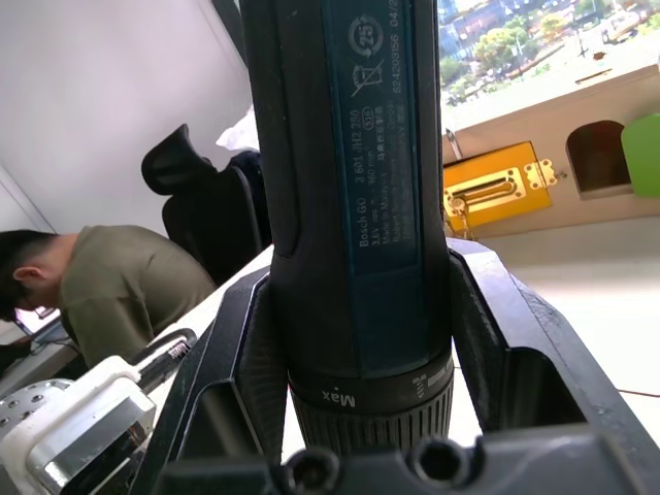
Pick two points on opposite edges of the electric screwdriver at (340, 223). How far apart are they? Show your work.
Actual size ≈ 3.1 cm
Opposite edges: (271, 227), (441, 219)
Apparent size = √((441 − 271)² + (227 − 219)²) = 170 px
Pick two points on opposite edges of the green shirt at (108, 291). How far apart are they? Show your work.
Actual size ≈ 28.6 cm
Opposite edges: (64, 327), (171, 242)
Apparent size = √((171 − 64)² + (327 − 242)²) = 137 px
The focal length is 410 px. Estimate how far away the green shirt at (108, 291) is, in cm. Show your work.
Depth = focal length × actual size / apparent size = 410 × 28.6 / 137 = 85.6 cm
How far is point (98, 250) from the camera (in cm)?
88.3
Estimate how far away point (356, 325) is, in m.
0.074
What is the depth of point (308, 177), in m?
0.067
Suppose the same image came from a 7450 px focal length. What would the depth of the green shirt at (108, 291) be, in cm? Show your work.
Depth = focal length × actual size / apparent size = 7450 × 28.6 / 137 = 1555.3 cm
